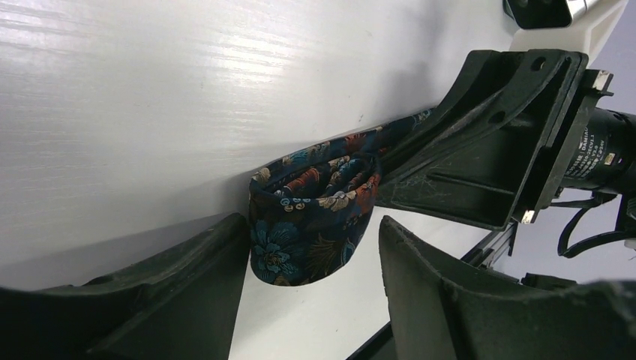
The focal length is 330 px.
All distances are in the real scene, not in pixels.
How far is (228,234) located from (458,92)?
0.17m

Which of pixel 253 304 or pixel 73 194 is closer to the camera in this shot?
pixel 73 194

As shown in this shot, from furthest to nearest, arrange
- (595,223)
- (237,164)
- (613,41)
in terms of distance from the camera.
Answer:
(595,223) → (613,41) → (237,164)

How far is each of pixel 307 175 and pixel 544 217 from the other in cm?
77.6

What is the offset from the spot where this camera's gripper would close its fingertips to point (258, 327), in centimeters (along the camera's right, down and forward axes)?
(-3.1, 6.2, 2.9)

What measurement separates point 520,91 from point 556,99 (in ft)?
0.06

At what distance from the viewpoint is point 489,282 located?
0.242ft

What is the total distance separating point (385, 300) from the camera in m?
0.30

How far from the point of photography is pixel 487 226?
191mm

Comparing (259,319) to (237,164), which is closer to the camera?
(237,164)

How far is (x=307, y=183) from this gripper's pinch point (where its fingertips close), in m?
0.02

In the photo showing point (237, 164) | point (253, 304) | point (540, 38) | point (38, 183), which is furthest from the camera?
point (540, 38)

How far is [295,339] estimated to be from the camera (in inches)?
8.12

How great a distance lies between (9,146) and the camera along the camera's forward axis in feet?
0.29

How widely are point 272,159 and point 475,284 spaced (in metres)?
0.11

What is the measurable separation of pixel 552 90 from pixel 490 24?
0.773 ft

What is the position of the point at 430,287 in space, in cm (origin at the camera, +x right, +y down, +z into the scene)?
(2.5, 2.4, 7.4)

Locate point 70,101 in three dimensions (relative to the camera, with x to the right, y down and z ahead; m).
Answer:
(-0.075, -0.024, 0.096)

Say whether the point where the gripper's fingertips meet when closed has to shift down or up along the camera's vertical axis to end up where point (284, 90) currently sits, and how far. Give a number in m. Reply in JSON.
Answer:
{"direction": "up", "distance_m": 0.062}

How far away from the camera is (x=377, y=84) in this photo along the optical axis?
215 millimetres

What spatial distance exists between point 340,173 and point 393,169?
0.04m

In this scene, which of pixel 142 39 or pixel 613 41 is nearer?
pixel 142 39

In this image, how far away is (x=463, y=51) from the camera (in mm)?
312

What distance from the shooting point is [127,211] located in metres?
0.11

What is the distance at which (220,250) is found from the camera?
0.358 ft

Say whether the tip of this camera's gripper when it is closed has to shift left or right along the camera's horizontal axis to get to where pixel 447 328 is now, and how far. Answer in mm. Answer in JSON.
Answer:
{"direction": "right", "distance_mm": 29}

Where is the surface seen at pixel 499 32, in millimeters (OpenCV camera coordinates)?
(212, -181, 385)
